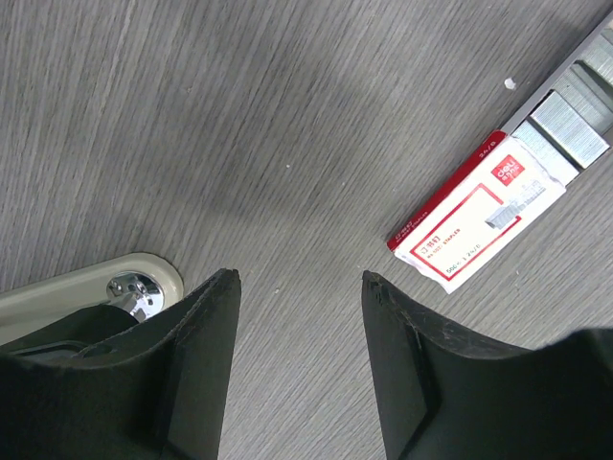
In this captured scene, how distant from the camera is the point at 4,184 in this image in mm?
171

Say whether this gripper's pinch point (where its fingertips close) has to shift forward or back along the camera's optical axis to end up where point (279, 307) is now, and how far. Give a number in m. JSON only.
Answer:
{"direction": "forward", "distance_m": 0.050}

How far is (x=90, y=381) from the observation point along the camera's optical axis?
0.047 m

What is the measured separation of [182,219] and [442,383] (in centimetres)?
14.4

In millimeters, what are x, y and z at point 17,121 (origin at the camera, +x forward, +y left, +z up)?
(158, 123, 47)

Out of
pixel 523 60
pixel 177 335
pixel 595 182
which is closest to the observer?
pixel 177 335

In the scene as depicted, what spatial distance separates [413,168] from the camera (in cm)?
16.5

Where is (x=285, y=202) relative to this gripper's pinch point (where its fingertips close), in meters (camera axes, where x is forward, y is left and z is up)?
(0.024, 0.007, 0.032)

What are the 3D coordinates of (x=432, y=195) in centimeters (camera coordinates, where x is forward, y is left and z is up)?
(17.1, -5.7, 1.6)

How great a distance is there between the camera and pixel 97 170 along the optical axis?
16.7 centimetres

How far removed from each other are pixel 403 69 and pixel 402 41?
0.39 inches

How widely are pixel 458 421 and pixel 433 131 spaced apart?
0.412 feet

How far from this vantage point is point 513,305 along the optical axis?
7.76 inches

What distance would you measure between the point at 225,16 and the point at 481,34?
0.320 ft

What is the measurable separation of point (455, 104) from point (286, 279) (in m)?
0.111

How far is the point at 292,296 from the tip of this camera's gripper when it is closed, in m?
0.049

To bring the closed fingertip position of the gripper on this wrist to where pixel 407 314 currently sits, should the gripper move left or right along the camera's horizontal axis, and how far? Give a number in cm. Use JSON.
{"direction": "right", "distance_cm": 2.9}

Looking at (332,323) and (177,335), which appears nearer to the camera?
(177,335)

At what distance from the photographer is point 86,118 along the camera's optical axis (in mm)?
157

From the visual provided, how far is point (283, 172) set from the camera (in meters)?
0.167

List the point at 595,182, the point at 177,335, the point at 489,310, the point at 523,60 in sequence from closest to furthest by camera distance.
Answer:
the point at 177,335 < the point at 523,60 < the point at 595,182 < the point at 489,310

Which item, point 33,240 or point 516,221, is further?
point 33,240

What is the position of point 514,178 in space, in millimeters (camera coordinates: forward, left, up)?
(155, -86, 22)

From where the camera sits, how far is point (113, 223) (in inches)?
7.04

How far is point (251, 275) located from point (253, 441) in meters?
0.130

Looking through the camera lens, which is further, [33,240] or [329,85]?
[33,240]

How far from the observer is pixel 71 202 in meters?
0.174
